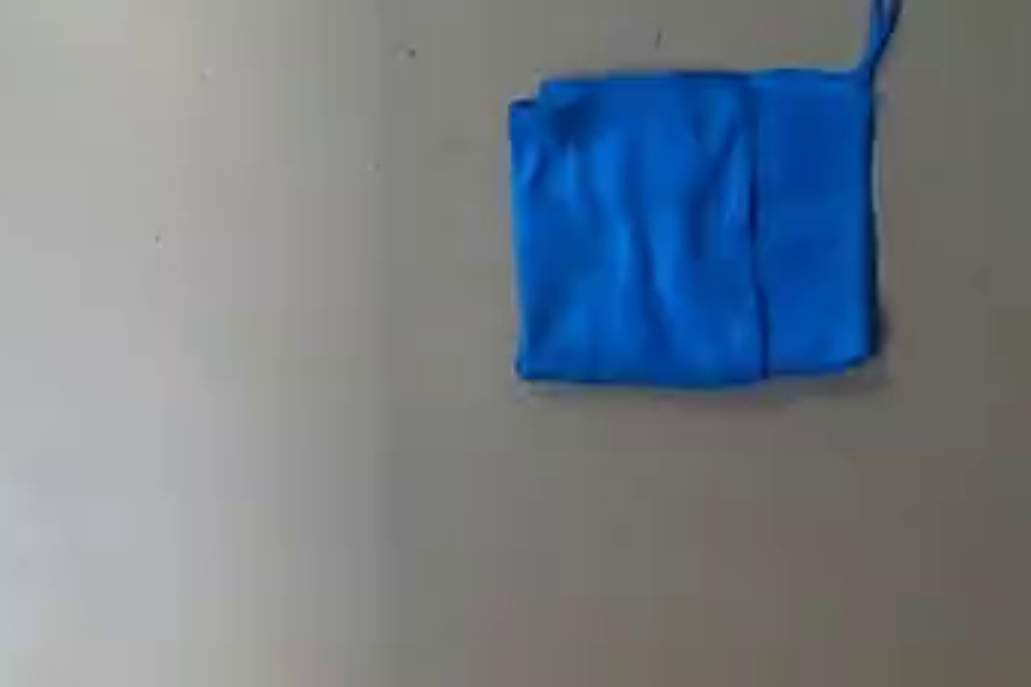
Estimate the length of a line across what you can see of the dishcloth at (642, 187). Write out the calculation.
Physical size ≈ 17.6 cm
Endpoints: (508, 192), (876, 179)
Size in the image = √((876 − 508)² + (192 − 179)²) = 368 px
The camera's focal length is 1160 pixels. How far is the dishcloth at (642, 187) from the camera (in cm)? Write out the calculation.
Distance = focal length × physical size / size in the image = 1160 × 17.6 / 368 = 55.5 cm
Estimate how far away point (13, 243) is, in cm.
58.1
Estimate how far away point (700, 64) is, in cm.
54.9
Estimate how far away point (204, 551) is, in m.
0.601
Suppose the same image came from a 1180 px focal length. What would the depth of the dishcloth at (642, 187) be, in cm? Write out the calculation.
Distance = focal length × physical size / size in the image = 1180 × 17.6 / 368 = 56.4 cm
